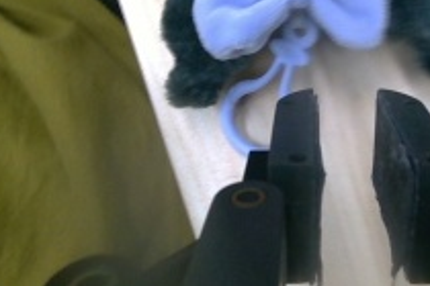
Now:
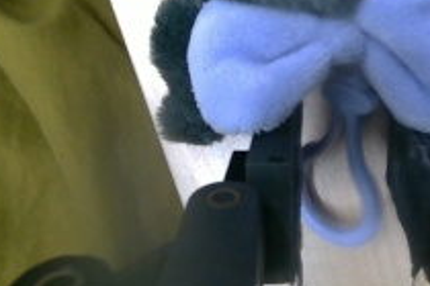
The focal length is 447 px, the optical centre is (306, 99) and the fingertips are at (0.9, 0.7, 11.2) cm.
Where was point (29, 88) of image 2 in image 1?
[39, 89]
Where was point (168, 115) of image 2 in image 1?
[173, 84]
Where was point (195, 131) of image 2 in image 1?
[196, 91]
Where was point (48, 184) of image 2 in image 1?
[47, 179]
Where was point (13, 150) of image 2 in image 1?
[20, 145]
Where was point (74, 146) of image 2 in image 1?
[76, 135]
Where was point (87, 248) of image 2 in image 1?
[77, 239]
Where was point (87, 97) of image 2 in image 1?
[89, 96]
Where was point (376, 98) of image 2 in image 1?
[318, 30]
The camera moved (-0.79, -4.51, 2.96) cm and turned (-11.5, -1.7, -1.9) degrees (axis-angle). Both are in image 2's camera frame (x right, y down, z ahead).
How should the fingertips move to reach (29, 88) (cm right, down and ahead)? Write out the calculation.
Same point in image 1: (39, 89)
Lens distortion: small
Corrected for the turn = (39, 89) rotated by (11.5, 1.7, 1.9) degrees = (52, -10)
Shift in y = -10 − 88 = -98 px
Pixels from centre = -10 − 99 = -109 px
Depth = (focal length × move down − pixels from centre × move ahead) ÷ shift = (447 × (-4.51) − (-109) × 2.96) ÷ (-98) = (-2015.97 − (-322.64)) ÷ (-98) = -1693.33 ÷ (-98) = 17.3 cm
Right of the camera = (x − centre x) × depth ÷ focal length = (29 − 306) × 17.3 ÷ 447 = -10.7 cm
Down from the camera = (y − centre y) × depth ÷ focal length = (88 − 99) × 17.3 ÷ 447 = -0.4 cm
Offset = (right, down, depth) − fingertips = (-10.7, -0.4, 17.3) − (0.9, 0.7, 11.2) = (-11.6, -1.1, 6.1) cm
Between the fingers? no
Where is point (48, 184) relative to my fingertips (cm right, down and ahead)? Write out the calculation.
Same point in image 1: (47, 179)
Lens distortion: small
Corrected for the turn = (47, 179) rotated by (11.5, 1.7, 1.9) degrees = (67, 80)
Shift in y = 80 − 184 = -104 px
Pixels from centre = 80 − 99 = -19 px
Depth = (focal length × move down − pixels from centre × move ahead) ÷ shift = (447 × (-4.51) − (-19) × 2.96) ÷ (-104) = (-2015.97 − (-56.24)) ÷ (-104) = -1959.73 ÷ (-104) = 18.8 cm
Right of the camera ≈ -11.0 cm
Down from the camera ≈ 3.6 cm
Offset = (right, down, depth) − fingertips = (-11.0, 3.6, 18.8) − (0.9, 0.7, 11.2) = (-11.9, 2.9, 7.6) cm
Between the fingers? no
